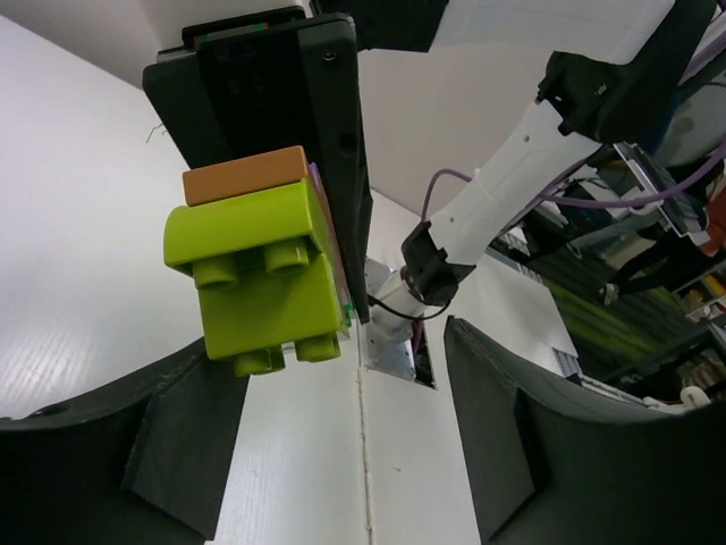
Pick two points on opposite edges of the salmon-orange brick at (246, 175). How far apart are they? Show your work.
Actual size ≈ 3.0 cm
Endpoints: (184, 189), (305, 162)
Apparent size = √((305 − 184)² + (189 − 162)²) = 124 px
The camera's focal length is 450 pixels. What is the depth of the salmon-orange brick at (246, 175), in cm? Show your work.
Depth = focal length × actual size / apparent size = 450 × 3.0 / 124 = 10.9 cm
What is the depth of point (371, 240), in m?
0.744
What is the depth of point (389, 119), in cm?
74.9
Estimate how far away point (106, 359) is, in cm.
38.1
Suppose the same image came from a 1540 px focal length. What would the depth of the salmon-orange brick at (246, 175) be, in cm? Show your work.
Depth = focal length × actual size / apparent size = 1540 × 3.0 / 124 = 37.3 cm
